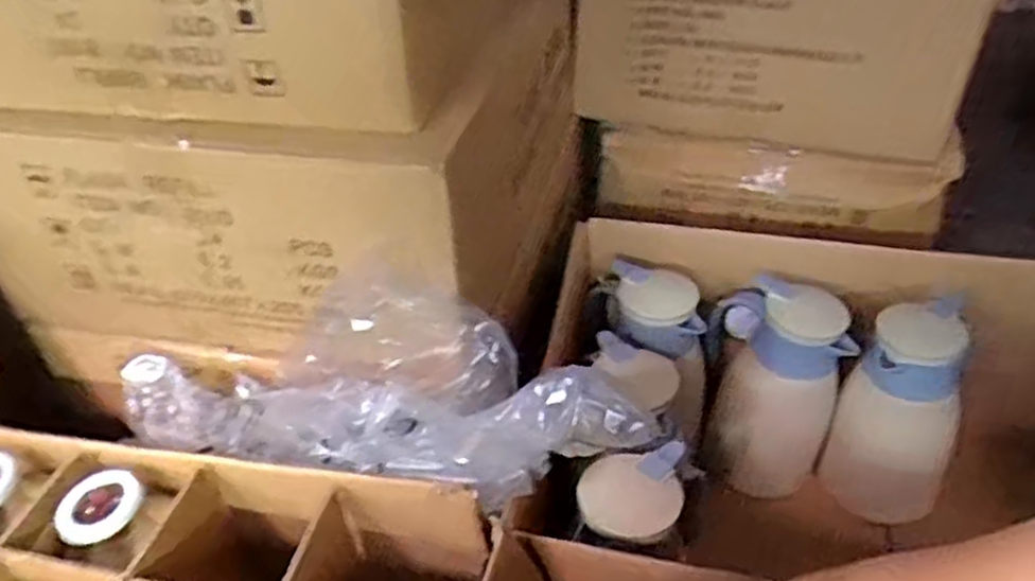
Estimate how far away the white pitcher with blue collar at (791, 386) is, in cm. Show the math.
Endpoints: (793, 280), (772, 499)
Actual size ≈ 25.7 cm
Apparent size = √((793 - 772)² + (499 - 280)²) = 220 px
Focal length ≈ 800 px
Depth = focal length · actual size / apparent size = 800 · 25.7 / 220 = 93.5 cm
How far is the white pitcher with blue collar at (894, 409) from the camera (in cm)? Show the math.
Endpoints: (943, 296), (876, 523)
Actual size ≈ 26.7 cm
Apparent size = √((943 - 876)² + (523 - 296)²) = 237 px
Depth = focal length · actual size / apparent size = 800 · 26.7 / 237 = 90.1 cm
